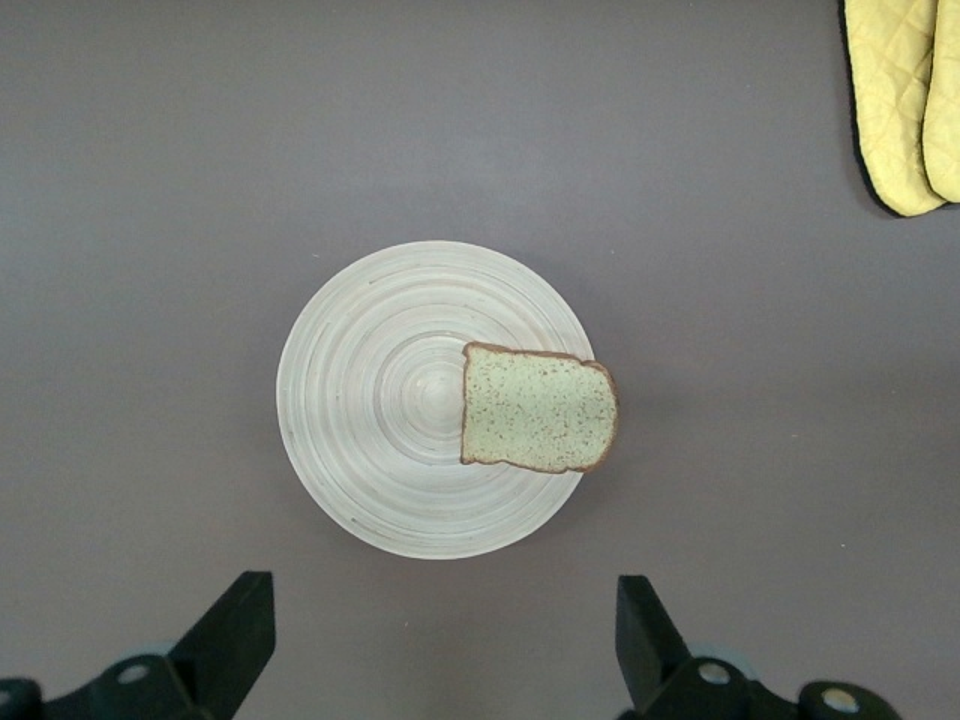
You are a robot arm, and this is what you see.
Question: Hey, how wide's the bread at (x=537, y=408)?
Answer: 14.0 cm

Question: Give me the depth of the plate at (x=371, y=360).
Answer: 55.5 cm

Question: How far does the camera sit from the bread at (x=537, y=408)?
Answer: 52.8 cm

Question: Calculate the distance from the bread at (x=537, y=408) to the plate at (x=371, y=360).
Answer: 16.4 cm

